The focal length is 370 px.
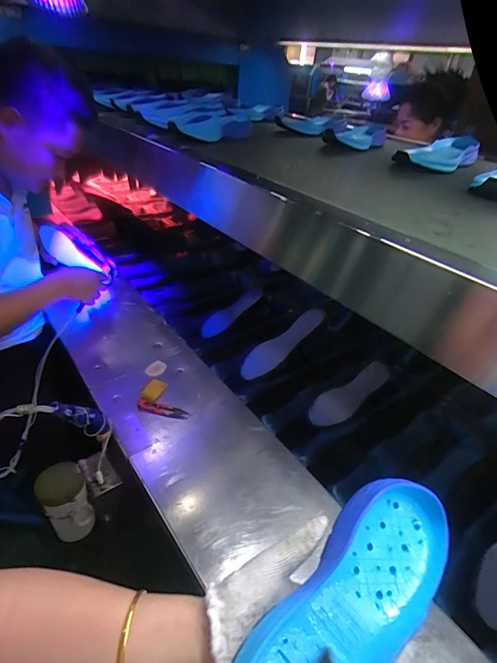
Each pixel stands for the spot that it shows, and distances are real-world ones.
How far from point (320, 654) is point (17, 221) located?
39.46 inches

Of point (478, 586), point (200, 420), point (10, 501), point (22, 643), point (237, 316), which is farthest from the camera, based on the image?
point (10, 501)

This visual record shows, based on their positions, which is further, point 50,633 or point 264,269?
point 264,269

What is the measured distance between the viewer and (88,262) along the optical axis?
1.042m

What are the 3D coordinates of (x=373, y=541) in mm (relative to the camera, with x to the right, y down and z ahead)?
(109, 184, 323)

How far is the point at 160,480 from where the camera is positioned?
61.4 cm

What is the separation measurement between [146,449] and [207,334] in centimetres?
42.9

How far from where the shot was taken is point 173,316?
1.179 m

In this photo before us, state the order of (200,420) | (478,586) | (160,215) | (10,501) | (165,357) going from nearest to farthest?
(478,586)
(200,420)
(165,357)
(10,501)
(160,215)

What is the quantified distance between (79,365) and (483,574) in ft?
2.727

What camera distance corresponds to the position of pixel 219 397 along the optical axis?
76.6cm

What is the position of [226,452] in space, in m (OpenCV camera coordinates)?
(-0.040, 0.214, 0.659)

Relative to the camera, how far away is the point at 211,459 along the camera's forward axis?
0.648 m

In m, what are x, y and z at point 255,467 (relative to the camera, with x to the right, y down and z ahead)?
(0.013, 0.234, 0.637)

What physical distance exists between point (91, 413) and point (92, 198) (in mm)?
1467

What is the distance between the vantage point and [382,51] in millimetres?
1238

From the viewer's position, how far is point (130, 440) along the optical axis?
2.199 ft

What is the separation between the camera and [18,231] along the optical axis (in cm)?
91.1

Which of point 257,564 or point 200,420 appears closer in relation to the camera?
point 257,564

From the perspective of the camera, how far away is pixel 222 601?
294mm

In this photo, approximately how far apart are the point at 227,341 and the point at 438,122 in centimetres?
124.1

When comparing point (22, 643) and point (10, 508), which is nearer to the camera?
point (22, 643)

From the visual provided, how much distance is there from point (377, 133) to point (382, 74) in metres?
0.475
